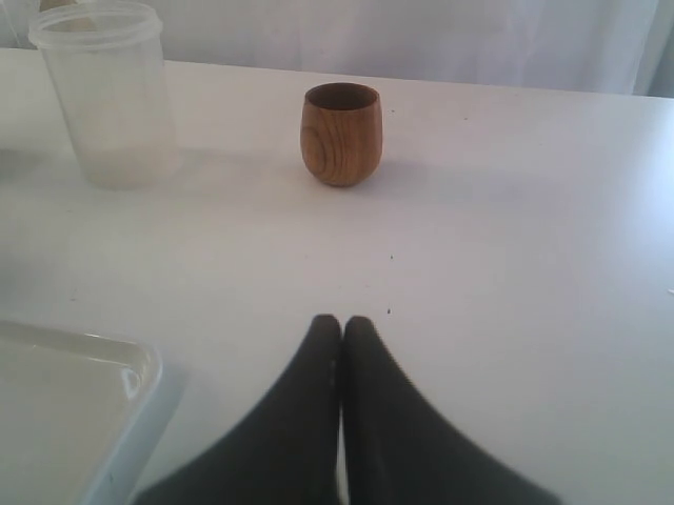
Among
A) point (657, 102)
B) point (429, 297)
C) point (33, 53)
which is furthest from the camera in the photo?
point (33, 53)

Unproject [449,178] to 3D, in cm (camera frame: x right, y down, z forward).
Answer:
(11.4, -5.4, 52.3)

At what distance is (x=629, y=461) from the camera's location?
0.926 ft

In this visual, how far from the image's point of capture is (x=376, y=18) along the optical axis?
763 millimetres

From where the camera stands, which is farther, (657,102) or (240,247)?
(657,102)

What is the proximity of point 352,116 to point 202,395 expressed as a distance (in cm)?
26.9

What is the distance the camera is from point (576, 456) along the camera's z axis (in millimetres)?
284

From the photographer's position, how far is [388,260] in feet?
1.379

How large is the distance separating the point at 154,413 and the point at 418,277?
0.209 metres

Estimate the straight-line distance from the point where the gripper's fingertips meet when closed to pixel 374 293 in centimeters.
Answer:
27.0

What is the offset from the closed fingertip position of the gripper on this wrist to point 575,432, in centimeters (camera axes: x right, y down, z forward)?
(13.3, 7.9, 17.5)

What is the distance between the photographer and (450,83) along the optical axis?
745 millimetres

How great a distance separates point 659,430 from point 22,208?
53.3 centimetres

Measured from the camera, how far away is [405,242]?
17.31 inches

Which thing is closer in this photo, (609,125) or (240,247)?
(240,247)

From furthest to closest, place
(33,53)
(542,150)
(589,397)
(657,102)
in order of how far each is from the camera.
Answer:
(33,53) > (657,102) > (542,150) > (589,397)

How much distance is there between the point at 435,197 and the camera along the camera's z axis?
49.5cm

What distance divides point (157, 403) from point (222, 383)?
39 mm

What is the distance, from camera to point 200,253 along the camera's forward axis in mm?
432

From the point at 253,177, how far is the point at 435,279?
0.227m

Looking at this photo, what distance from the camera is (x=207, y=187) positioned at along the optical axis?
20.35 inches

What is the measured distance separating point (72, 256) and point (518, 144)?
462mm

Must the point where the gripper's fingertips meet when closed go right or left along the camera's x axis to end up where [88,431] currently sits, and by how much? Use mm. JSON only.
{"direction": "left", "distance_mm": 139}

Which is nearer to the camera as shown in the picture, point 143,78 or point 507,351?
point 507,351

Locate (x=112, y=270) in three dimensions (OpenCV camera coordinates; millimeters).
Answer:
(-177, 31, 414)

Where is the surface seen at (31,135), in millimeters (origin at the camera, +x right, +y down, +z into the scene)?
(-353, -112, 607)

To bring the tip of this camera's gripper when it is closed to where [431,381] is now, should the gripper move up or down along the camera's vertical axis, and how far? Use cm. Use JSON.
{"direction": "down", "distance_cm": 5.9}
